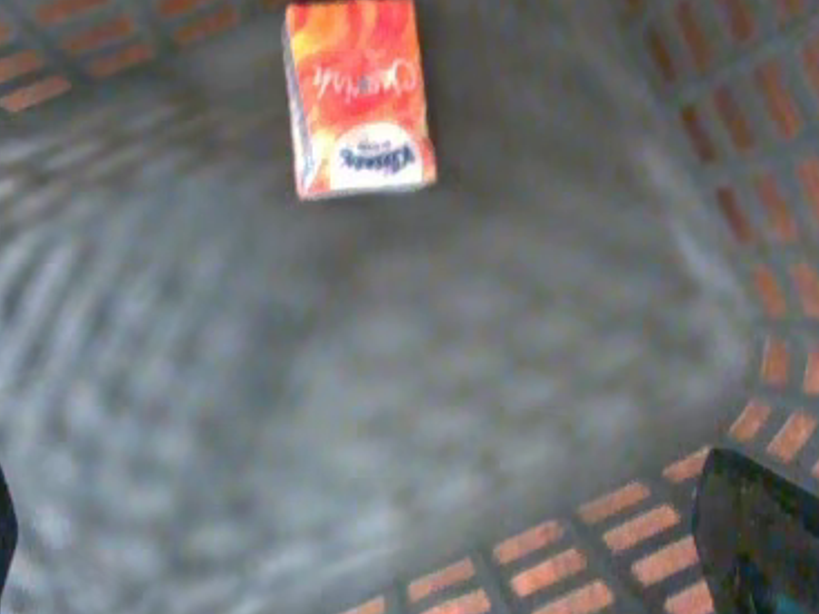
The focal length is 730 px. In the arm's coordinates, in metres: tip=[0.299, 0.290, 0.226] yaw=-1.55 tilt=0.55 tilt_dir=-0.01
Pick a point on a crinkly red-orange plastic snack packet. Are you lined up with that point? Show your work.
Crinkly red-orange plastic snack packet: pixel (364, 150)
Going straight down, the gripper lands at: (346, 369)
Gap right in the picture ≈ 0.006 m
Gap up in the picture ≈ 0.084 m
Picture right, in the arm's axes = (cos(yaw), sin(yaw)) = (cos(-1.55), sin(-1.55)) = (0.021, -1.000)
Picture up, in the arm's axes = (-sin(yaw), cos(yaw)) = (1.000, 0.021)
Move = gap right × picture right + gap up × picture up = 0.006 × (0.021, -1.000) + 0.084 × (1.000, 0.021) = (0.084, -0.004) m
Target = tip + move = (0.299, 0.290) + (0.084, -0.004) = (0.383, 0.286) m
Distance to move = √(0.084² + (-0.004)²) = 0.084 m
Lined up (within 0.02 m)? 0.084 ≥ 0.02, so no
